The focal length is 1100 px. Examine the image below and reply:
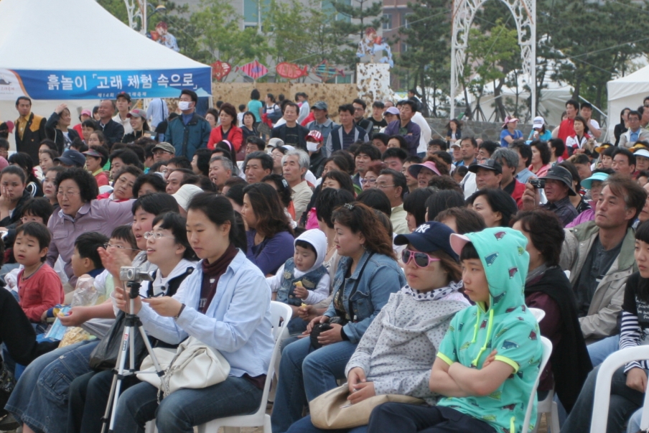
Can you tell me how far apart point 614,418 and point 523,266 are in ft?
2.95

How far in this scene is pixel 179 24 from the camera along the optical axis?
40286 mm

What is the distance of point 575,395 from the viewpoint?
4.91 metres

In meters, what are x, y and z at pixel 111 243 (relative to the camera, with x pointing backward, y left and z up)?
(-5.78, 1.12, -0.14)

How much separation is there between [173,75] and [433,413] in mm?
14893

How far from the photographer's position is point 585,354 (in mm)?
4972

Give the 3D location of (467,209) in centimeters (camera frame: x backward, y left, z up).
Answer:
(-551, -72, 4)

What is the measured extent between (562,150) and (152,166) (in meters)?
4.63

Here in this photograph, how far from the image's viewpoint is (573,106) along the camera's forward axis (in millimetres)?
15681

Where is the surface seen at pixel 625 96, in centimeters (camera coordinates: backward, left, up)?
(-2095, -575, 228)

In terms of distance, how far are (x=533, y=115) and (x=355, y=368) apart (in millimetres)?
20589

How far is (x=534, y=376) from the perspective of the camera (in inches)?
158

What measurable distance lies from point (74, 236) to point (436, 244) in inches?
147

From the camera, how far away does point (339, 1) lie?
150ft

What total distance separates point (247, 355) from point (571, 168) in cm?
413

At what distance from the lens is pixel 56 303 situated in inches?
252

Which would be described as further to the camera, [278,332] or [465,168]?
[465,168]

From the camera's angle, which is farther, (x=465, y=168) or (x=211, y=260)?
(x=465, y=168)

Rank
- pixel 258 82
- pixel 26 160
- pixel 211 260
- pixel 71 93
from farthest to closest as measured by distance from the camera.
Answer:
pixel 258 82
pixel 71 93
pixel 26 160
pixel 211 260

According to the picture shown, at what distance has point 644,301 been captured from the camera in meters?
4.96

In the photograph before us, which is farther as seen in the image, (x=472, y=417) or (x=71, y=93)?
(x=71, y=93)

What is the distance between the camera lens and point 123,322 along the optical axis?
15.4ft

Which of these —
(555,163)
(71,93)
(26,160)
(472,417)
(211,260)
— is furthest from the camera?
(71,93)
